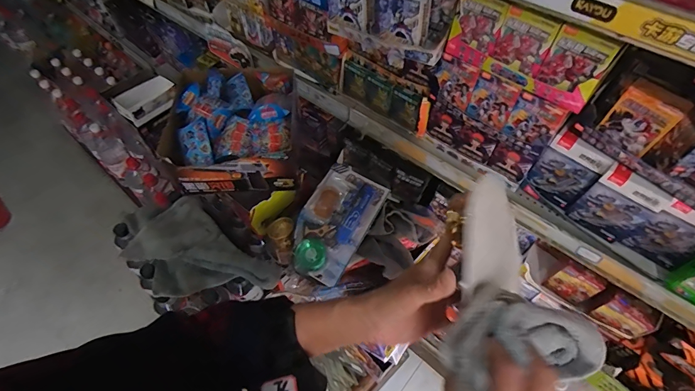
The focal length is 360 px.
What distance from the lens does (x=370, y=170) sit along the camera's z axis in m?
0.91

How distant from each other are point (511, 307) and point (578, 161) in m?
0.43

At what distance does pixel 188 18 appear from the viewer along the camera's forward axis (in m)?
1.07

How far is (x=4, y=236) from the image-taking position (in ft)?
4.95

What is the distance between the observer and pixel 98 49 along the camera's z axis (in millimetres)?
1578

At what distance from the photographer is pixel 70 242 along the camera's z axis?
1.44 m

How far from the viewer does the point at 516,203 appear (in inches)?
27.33

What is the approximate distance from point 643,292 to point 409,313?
21.87 inches

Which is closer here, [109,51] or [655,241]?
[655,241]

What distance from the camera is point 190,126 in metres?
0.68

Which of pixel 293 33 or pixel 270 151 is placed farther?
pixel 293 33

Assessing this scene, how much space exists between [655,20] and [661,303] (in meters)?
0.48

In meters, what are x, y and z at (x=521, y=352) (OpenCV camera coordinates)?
(0.122, 0.110, 0.256)

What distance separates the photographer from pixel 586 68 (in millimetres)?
482

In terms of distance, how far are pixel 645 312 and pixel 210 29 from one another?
117.4cm

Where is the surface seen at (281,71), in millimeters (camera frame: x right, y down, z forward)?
(-138, -257, 756)

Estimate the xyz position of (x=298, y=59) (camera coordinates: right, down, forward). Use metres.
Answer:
(-0.120, -0.336, 0.898)

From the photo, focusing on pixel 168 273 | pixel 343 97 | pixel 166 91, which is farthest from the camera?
pixel 166 91

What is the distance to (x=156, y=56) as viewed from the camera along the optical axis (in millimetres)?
1327

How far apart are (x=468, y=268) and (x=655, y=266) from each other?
54.9cm

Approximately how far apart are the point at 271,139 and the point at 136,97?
71.3cm

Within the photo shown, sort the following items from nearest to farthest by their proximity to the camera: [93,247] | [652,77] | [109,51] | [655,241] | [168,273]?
[652,77] → [655,241] → [168,273] → [93,247] → [109,51]

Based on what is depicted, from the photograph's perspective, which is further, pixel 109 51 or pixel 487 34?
pixel 109 51
